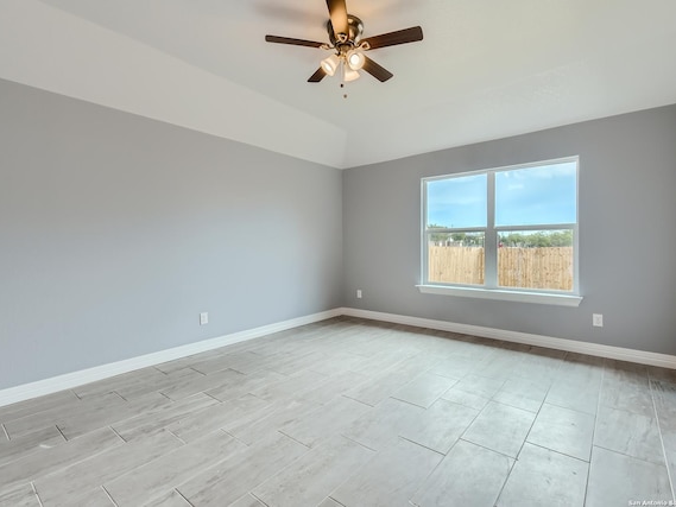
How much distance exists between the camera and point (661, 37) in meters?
2.34

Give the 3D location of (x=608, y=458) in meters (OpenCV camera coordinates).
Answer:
(1.46, 1.11, 1.66)

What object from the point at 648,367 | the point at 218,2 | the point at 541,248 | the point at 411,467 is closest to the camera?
the point at 411,467

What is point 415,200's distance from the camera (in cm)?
452

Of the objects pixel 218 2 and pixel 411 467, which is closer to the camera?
pixel 411 467

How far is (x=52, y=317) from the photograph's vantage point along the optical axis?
268 centimetres

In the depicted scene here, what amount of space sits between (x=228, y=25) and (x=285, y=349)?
3017 millimetres

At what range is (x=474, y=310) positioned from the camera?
13.0 feet

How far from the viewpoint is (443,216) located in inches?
171

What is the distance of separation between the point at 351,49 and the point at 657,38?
7.79 ft

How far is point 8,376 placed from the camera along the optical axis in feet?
8.19

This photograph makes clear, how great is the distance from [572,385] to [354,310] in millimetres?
3136

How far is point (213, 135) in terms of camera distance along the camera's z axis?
12.0ft

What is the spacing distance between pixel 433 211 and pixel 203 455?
12.4 feet

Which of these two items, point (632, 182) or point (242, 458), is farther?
point (632, 182)

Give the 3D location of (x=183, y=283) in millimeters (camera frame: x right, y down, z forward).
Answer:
(-1632, 315, 3461)

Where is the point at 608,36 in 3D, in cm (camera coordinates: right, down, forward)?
(209, -168, 238)

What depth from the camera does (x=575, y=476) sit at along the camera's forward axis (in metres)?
1.55

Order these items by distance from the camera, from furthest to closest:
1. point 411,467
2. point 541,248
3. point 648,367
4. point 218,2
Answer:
point 541,248 → point 648,367 → point 218,2 → point 411,467

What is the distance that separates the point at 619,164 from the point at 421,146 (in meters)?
2.15

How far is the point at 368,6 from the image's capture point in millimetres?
2161

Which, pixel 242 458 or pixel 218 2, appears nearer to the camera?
pixel 242 458

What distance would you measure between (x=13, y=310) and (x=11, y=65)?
1794mm
